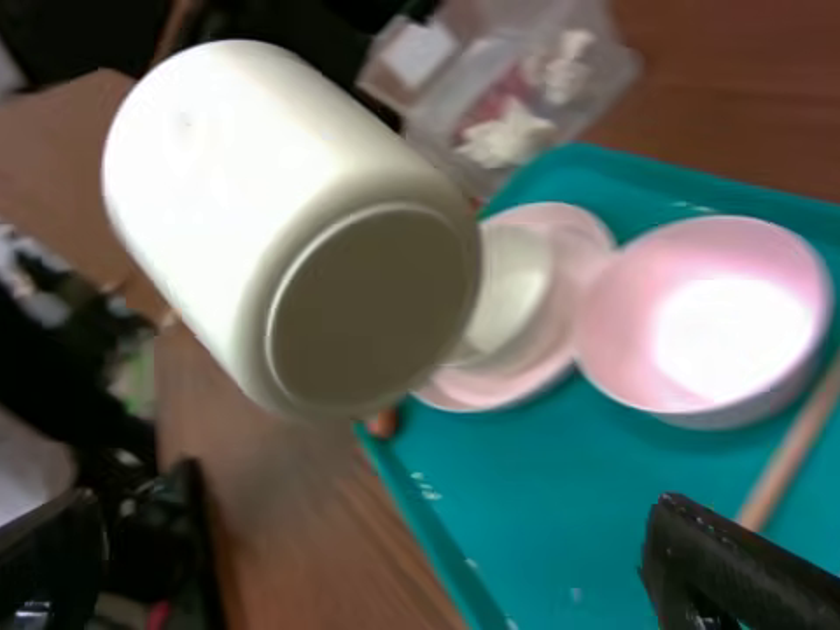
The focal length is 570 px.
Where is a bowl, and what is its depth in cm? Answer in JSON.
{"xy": [706, 308], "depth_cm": 33.3}
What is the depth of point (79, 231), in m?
0.866
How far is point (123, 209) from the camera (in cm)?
13.1
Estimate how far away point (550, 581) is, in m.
0.309
